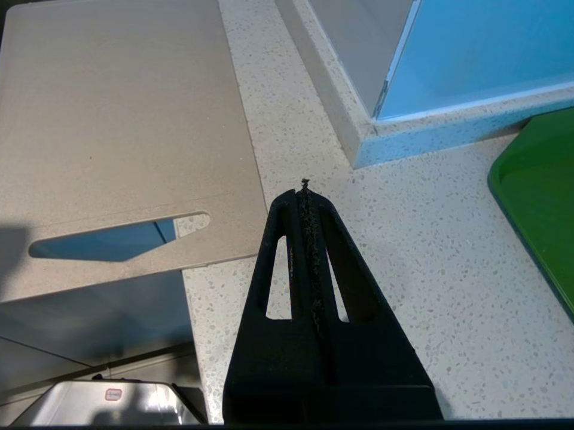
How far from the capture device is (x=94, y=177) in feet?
1.121

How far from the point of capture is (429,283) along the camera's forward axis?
31.8 centimetres

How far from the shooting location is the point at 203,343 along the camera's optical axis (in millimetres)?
286

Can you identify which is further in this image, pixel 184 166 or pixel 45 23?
pixel 45 23

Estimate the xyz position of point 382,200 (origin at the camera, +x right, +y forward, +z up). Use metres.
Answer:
(0.085, 0.351, 0.013)

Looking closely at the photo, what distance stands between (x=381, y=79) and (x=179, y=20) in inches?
10.95

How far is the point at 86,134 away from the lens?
1.194 ft

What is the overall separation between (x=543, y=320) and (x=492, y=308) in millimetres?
39

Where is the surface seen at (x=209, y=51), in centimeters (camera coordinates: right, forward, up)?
(-8.8, 42.7, 18.4)

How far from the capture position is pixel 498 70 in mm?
320

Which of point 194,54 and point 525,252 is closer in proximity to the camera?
point 525,252

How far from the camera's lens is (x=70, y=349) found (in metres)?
0.798

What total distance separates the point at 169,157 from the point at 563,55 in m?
0.347

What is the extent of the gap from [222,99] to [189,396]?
29.46 inches

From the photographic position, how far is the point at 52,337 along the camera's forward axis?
68.9cm

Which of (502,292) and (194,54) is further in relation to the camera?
(194,54)

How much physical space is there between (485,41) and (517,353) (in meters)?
0.232

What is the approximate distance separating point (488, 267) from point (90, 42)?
469 millimetres

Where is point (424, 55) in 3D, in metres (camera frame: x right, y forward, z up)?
(0.098, 0.282, 0.115)

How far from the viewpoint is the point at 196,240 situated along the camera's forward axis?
31.9 cm

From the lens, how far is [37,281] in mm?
296
